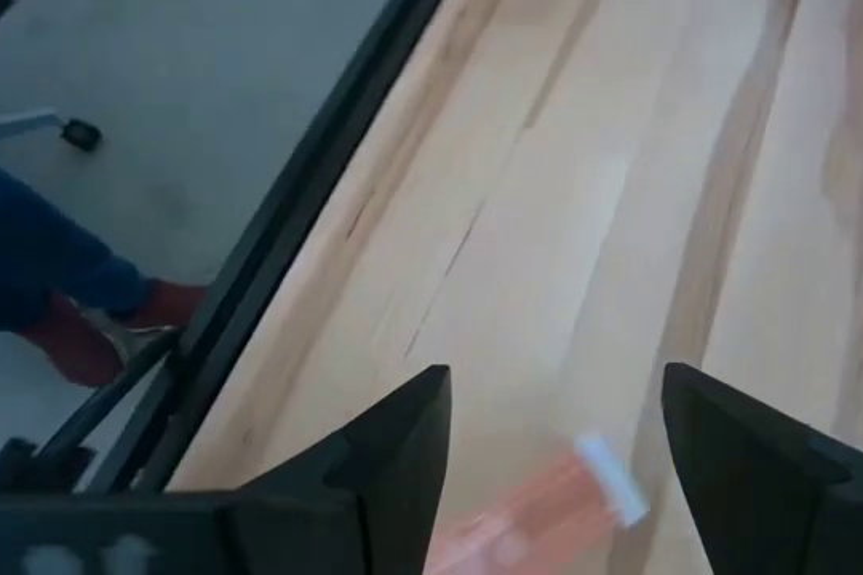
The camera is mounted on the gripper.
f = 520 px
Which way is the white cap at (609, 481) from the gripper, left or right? Right.
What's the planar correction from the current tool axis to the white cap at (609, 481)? Right by 21 mm, down by 54 mm.
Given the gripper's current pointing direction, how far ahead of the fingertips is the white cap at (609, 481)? 31 mm.
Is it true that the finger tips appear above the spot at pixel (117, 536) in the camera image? Yes.
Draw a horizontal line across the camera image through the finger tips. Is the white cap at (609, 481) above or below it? Below.
